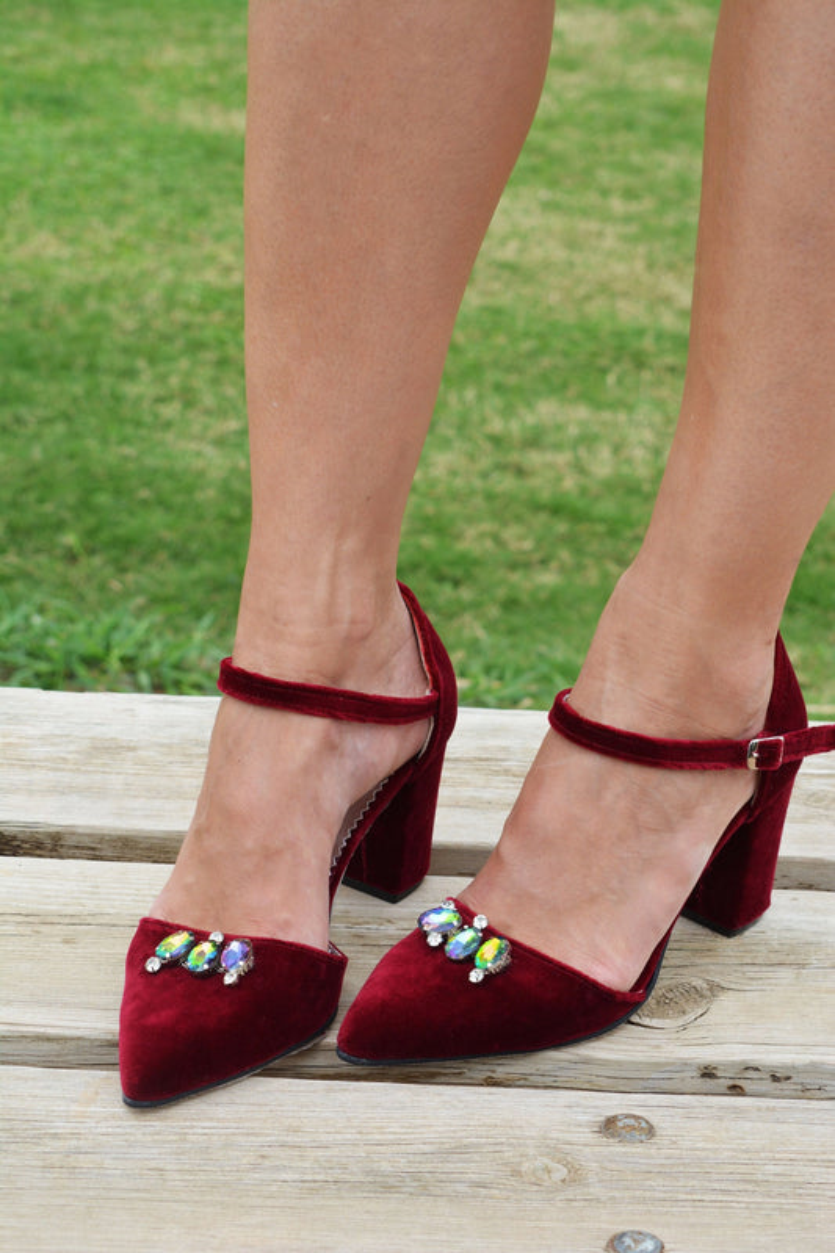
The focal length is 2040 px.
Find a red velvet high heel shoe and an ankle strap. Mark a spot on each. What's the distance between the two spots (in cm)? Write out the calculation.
Red velvet high heel shoe: at (265, 976), depth ≈ 70.7 cm
Ankle strap: at (323, 699), depth ≈ 74.8 cm
Offset in the image plane ≈ 9.7 cm
Depth offset = 74.8 − 70.7 = 4.1 cm
Total distance = √(offset in the image plane² + depth offset²) = √(9.7² + 4.1²) = 10.5 cm
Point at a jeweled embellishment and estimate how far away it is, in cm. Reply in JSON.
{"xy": [466, 940], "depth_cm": 72.7}
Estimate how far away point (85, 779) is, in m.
0.889
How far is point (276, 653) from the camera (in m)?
0.748
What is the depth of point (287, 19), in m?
0.692
